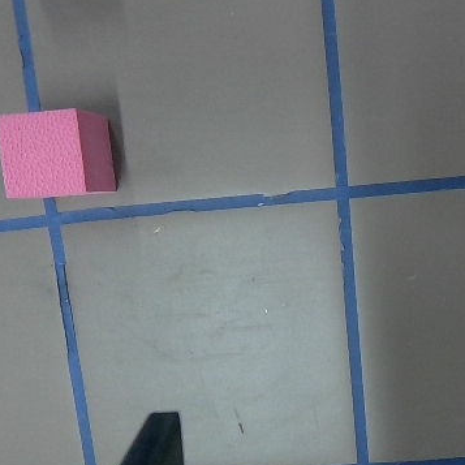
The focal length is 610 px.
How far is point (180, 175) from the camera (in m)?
0.491
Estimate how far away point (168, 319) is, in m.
0.513
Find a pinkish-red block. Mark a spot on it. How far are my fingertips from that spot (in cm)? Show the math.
Where the fingertips would meet: at (364, 420), depth ≈ 15.9 cm
Pinkish-red block: at (56, 154), depth ≈ 43.7 cm
Ahead = object depth - fingertip depth = 43.7 - 15.9 = 27.8 cm
Right of the fingertips ≈ -20.1 cm
Down from the fingertips ≈ -12.4 cm
Distance = sqrt(ahead^2 + right^2 + down^2) = sqrt(27.8^2 + (-20.1)^2 + (-12.4)^2) = 36.5 cm
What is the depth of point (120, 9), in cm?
47.1
